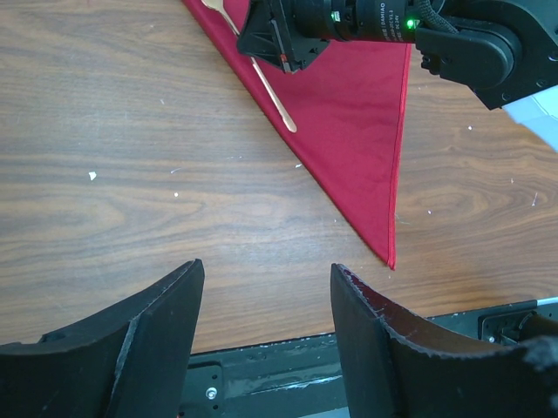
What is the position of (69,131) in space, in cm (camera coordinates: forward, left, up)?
(35.0, 22.4, 8.4)

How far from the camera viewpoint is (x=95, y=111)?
0.355m

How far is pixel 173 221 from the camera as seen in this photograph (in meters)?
0.391

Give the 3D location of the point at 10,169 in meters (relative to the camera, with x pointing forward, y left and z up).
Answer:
(0.338, 0.276, 0.043)

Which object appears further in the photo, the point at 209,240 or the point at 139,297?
the point at 209,240

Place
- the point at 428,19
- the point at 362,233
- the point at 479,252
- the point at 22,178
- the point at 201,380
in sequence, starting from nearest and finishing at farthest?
the point at 428,19 → the point at 22,178 → the point at 201,380 → the point at 362,233 → the point at 479,252

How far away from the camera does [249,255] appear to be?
1.384 feet

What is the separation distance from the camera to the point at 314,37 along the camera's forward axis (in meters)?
0.282

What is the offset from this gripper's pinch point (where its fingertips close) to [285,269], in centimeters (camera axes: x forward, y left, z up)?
(29.0, -0.9, -5.0)

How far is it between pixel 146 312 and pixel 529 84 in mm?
223

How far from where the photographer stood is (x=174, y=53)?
1.219 feet

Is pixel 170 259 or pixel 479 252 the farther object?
pixel 479 252

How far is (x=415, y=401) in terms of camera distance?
0.191 feet

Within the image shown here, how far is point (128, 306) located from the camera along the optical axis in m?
0.092

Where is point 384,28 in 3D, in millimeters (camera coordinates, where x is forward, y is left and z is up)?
(230, -69, 126)

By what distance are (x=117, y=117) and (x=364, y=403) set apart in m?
0.371

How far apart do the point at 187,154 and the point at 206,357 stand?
0.248 metres

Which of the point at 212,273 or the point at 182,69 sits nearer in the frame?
the point at 182,69

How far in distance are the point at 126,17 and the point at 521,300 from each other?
710 mm

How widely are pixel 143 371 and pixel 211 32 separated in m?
0.383

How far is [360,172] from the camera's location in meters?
0.453

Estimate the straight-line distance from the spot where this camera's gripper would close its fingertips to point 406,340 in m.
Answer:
0.087

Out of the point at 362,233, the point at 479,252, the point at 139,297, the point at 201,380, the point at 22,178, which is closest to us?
the point at 139,297

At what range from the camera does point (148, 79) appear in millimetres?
367

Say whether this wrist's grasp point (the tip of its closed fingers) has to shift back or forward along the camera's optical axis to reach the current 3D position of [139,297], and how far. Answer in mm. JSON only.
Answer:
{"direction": "back", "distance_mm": 49}

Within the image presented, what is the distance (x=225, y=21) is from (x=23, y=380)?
41.3 centimetres

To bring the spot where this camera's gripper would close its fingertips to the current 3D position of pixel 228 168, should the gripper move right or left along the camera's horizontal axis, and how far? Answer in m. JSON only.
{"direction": "left", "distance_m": 0.058}
